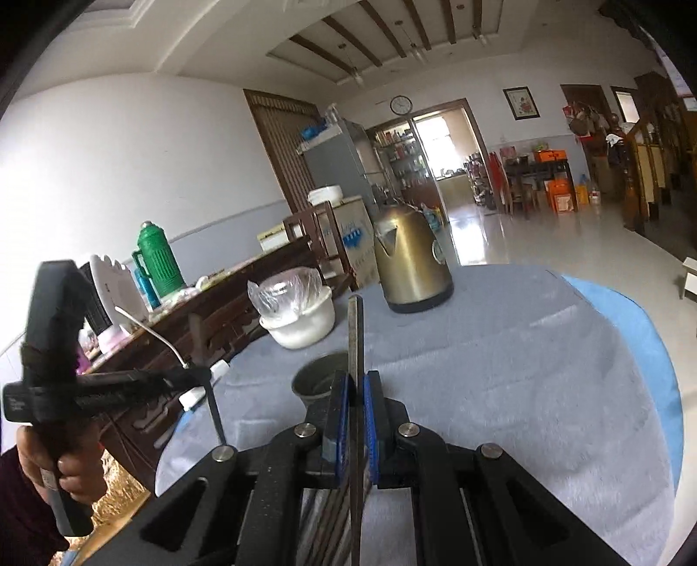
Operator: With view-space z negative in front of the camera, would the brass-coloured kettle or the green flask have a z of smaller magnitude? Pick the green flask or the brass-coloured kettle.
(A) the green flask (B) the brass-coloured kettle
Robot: (B)
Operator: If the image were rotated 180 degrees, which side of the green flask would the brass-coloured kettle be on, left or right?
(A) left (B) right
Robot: (A)
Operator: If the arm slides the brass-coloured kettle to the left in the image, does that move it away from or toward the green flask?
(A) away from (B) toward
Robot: (B)
